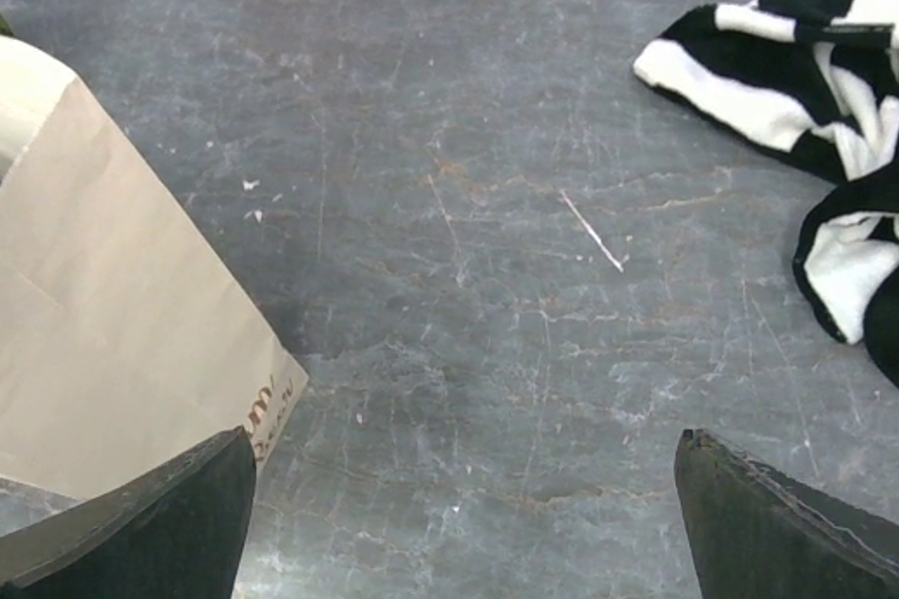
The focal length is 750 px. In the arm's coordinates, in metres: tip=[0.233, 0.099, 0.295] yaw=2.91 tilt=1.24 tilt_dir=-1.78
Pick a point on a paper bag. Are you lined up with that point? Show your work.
Paper bag: at (89, 350)
Going straight down, the gripper lands at: (499, 567)
Error right in the picture ≈ -0.136 m
Error up in the picture ≈ 0.056 m
Picture right, in the arm's axes = (cos(yaw), sin(yaw)) = (cos(2.91), sin(2.91)) = (-0.973, 0.230)
Picture up, in the arm's axes = (-sin(yaw), cos(yaw)) = (-0.230, -0.973)
Move = error right × picture right + error up × picture up = -0.136 × (-0.973, 0.230) + 0.056 × (-0.230, -0.973) = (0.119, -0.086) m
Goal = tip + move = (0.233, 0.099) + (0.119, -0.086) = (0.352, 0.013) m
Length of the move = √(0.119² + (-0.086)²) = 0.147 m
Lined up (within 0.02 m)? 0.147 ≥ 0.02, so no
